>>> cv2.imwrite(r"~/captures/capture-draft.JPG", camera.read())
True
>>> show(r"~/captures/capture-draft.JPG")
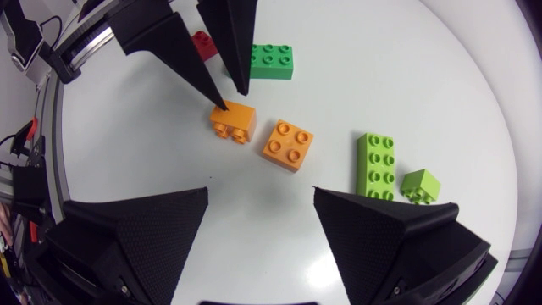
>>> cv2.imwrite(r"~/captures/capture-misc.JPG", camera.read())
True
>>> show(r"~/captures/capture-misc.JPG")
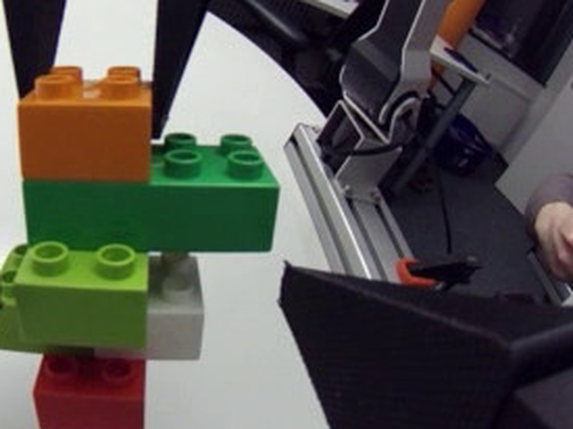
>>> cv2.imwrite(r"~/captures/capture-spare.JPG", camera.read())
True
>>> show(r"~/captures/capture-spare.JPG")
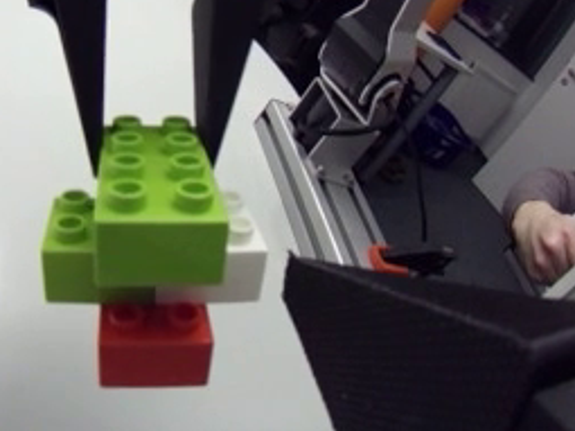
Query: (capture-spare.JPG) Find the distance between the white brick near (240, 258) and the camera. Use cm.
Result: about 14.0cm
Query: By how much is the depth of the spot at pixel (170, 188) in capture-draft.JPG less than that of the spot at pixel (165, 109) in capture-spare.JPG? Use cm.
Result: 32.9cm
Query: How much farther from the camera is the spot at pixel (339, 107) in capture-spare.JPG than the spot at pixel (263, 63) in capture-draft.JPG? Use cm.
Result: 31.4cm
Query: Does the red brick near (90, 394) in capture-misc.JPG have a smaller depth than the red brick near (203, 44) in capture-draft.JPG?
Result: yes
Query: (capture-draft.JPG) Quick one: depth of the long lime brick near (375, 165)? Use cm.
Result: about 14.4cm
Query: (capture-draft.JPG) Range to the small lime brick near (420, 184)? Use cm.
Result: about 12.8cm
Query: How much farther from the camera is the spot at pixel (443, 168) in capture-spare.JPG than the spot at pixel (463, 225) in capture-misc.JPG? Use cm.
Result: 61.7cm
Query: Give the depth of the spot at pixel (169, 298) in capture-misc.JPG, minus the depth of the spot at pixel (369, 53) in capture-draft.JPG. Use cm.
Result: -8.1cm
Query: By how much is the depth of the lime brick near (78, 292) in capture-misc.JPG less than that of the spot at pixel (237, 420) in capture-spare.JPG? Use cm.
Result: 21.5cm
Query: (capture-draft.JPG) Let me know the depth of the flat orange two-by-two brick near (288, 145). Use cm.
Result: about 14.9cm
